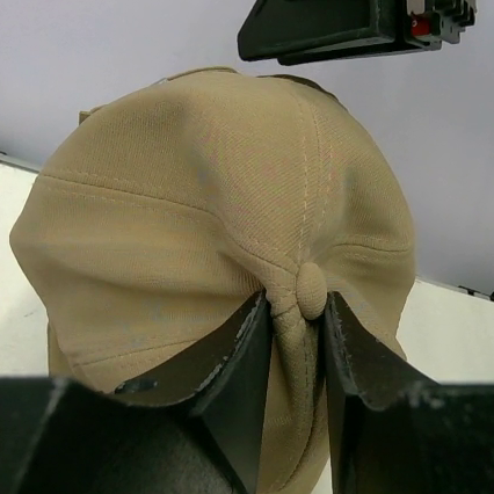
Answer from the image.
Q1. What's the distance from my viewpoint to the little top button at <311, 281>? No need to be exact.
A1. The little top button at <311, 281> sits about 14cm away.

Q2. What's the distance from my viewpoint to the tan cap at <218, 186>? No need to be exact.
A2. The tan cap at <218, 186> sits about 14cm away.

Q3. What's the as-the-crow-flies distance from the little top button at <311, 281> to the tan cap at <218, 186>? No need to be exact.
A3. About 4cm, straight-line.

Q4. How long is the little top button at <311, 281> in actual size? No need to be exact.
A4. Maybe 2cm.

